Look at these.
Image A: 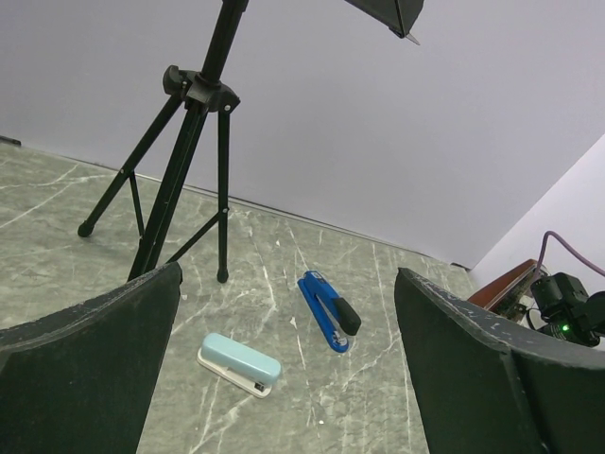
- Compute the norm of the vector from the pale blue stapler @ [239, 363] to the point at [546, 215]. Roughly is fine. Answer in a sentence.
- The point at [546, 215] lies at a distance from the pale blue stapler @ [239, 363] of about 86 centimeters.
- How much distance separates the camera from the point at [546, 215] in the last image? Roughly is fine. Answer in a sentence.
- The distance from the camera to the point at [546, 215] in the last image is 92 centimeters.
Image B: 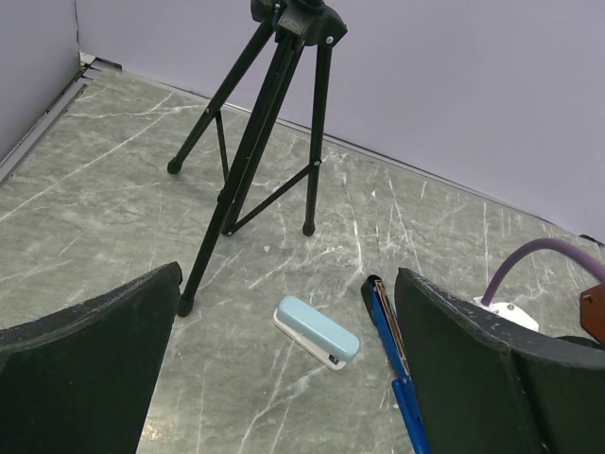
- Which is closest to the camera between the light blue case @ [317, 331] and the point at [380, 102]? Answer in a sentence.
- Looking at the light blue case @ [317, 331] and the point at [380, 102], what sits nearer the lens is the light blue case @ [317, 331].
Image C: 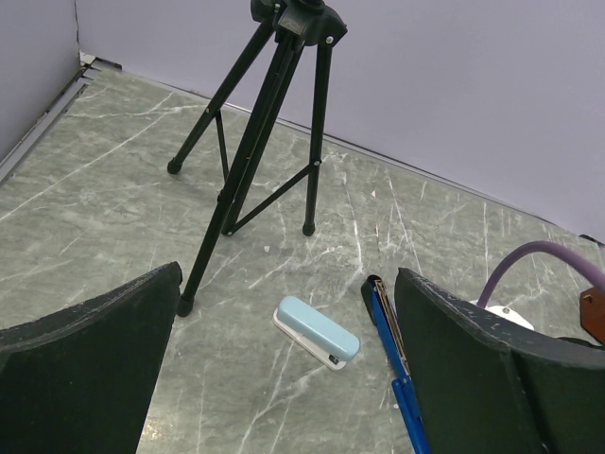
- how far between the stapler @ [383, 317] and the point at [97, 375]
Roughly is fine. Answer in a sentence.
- The point at [97, 375] lies at a distance from the stapler @ [383, 317] of about 44 centimeters.
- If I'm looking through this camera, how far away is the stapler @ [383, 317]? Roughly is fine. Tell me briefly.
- The camera depth at the stapler @ [383, 317] is 49 centimeters.
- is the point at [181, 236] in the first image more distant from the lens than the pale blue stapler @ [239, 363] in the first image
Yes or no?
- yes
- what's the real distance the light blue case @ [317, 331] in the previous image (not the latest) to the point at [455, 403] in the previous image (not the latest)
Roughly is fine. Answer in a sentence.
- Measured point to point, the light blue case @ [317, 331] in the previous image (not the latest) and the point at [455, 403] in the previous image (not the latest) are 34 centimeters apart.
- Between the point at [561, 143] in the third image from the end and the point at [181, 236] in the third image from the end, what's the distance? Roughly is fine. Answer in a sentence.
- The distance separating the point at [561, 143] in the third image from the end and the point at [181, 236] in the third image from the end is roughly 86 centimeters.
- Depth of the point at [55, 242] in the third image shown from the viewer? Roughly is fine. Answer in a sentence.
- The point at [55, 242] in the third image shown sits 42 centimeters from the camera.
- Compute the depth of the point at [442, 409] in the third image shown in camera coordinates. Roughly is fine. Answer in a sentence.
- The z-distance from the camera to the point at [442, 409] in the third image shown is 10 centimeters.
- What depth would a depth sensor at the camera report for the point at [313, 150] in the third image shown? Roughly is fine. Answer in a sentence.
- The z-distance from the camera to the point at [313, 150] in the third image shown is 41 centimeters.
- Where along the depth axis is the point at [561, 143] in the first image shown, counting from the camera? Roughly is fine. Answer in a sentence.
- The estimated depth of the point at [561, 143] in the first image shown from the camera is 85 centimeters.
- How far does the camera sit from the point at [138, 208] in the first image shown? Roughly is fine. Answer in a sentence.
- Along the camera's viewing axis, the point at [138, 208] in the first image shown is 49 centimeters out.
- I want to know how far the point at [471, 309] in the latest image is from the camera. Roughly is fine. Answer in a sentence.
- By my estimate, the point at [471, 309] in the latest image is 10 centimeters from the camera.
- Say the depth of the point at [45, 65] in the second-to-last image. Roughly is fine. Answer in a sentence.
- The image puts the point at [45, 65] in the second-to-last image at a depth of 53 centimeters.
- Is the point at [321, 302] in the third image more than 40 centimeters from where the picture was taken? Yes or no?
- yes
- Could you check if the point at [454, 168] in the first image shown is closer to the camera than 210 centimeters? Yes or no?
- yes
